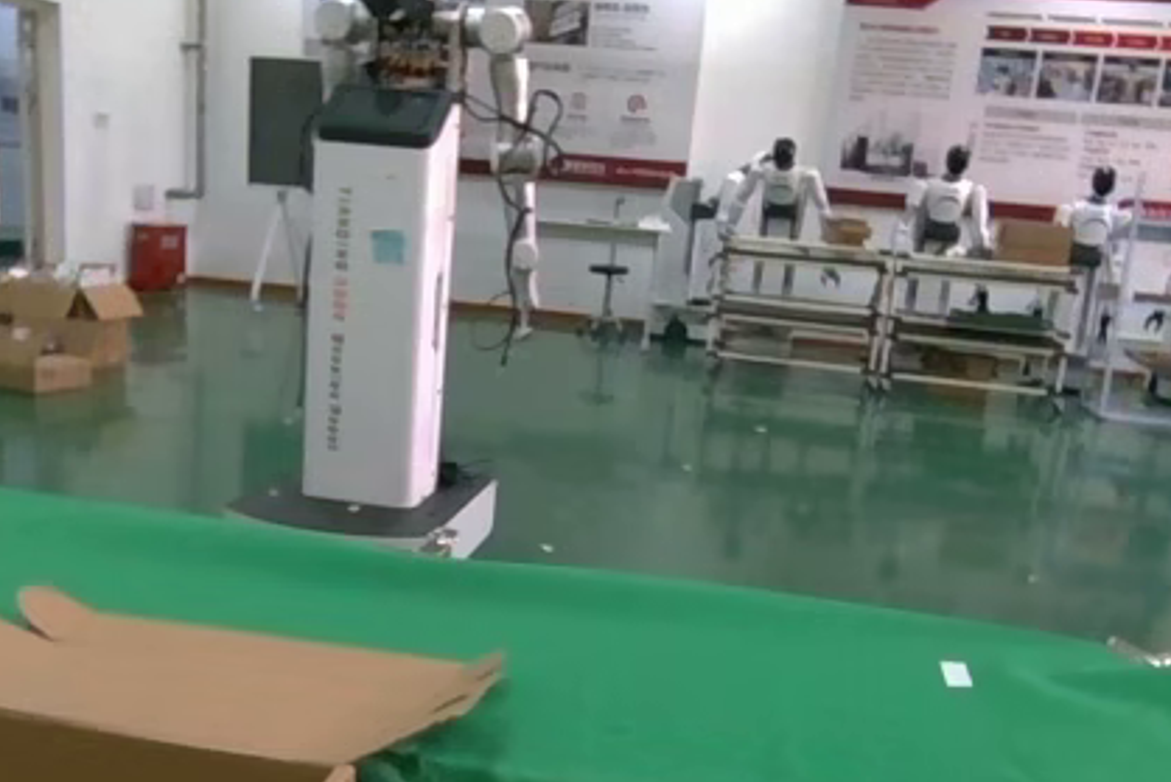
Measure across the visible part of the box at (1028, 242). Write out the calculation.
Physical size ≈ 36.3 cm
Edge pixels: (998, 238), (1067, 247)
Apparent size = √((1067 − 998)² + (247 − 238)²) = 70 px
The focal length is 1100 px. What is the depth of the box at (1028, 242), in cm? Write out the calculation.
Distance = focal length × physical size ÷ apparent size = 1100 × 36.3 ÷ 70 = 570.4 cm
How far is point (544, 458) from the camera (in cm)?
430.1
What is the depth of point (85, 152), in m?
6.40
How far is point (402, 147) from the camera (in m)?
2.43
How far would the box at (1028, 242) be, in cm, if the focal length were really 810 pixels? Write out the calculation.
Distance = focal length × physical size ÷ apparent size = 810 × 36.3 ÷ 70 = 420.0 cm
